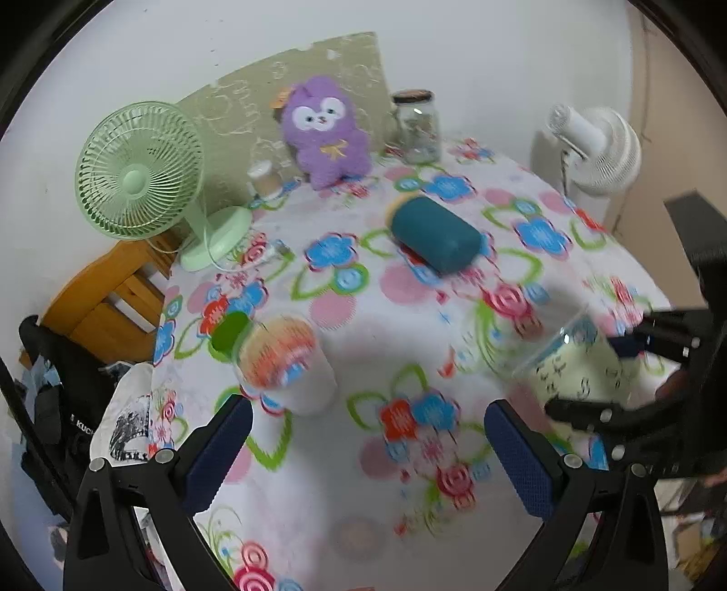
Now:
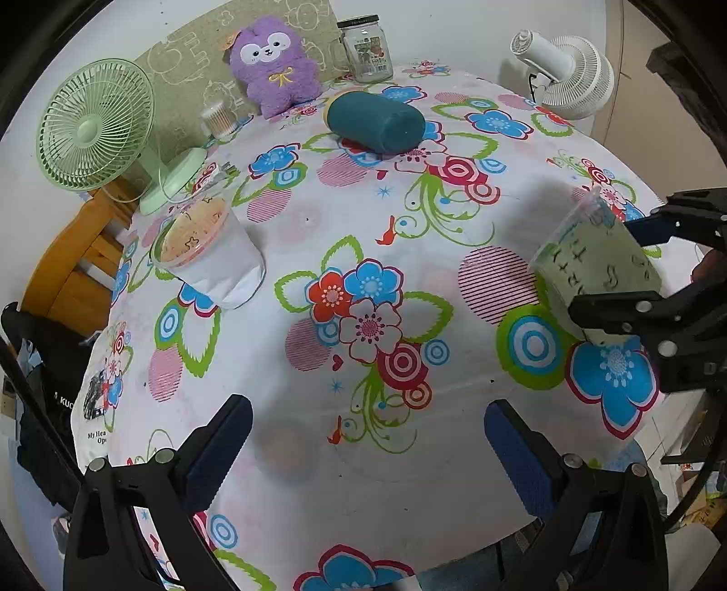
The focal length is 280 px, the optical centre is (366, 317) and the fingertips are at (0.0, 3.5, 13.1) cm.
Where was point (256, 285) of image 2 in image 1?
[328, 397]
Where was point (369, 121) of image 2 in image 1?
[435, 243]
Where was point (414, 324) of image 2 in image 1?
[467, 450]
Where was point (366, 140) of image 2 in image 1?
[428, 257]
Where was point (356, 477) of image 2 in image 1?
[414, 556]
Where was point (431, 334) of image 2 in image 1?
[479, 458]
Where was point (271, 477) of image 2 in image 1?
[344, 555]
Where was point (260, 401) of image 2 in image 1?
[335, 498]
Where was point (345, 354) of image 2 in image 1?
[411, 469]
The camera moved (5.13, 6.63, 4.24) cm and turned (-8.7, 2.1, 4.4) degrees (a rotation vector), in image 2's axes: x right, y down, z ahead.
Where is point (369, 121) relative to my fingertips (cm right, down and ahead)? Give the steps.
In image 1: (435, 243)
Lens distortion: too large to triangulate
Depth by eye ≈ 22.1 cm
Right of the camera ≈ 0.3 cm
Down from the camera ≈ -19.0 cm
From the fingertips = (right, down, depth) - fingertips = (0.3, -19.0, 22.1) - (0.0, 3.5, 13.1) = (0.3, -22.5, 9.0) cm
Between the fingers? no
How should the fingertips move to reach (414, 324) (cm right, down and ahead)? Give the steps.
In image 1: (467, 450)
Lens distortion: too large to triangulate
Depth by eye ≈ 17.7 cm
Right of the camera = (x - centre x) * depth / focal length = (414 - 366) * 17.7 / 280 = 3.0 cm
Down from the camera = (y - centre y) * depth / focal length = (324 - 317) * 17.7 / 280 = 0.4 cm
From the fingertips = (right, down, depth) - fingertips = (3.0, 0.4, 17.7) - (0.0, 3.5, 13.1) = (3.0, -3.1, 4.6) cm
Between the fingers? no
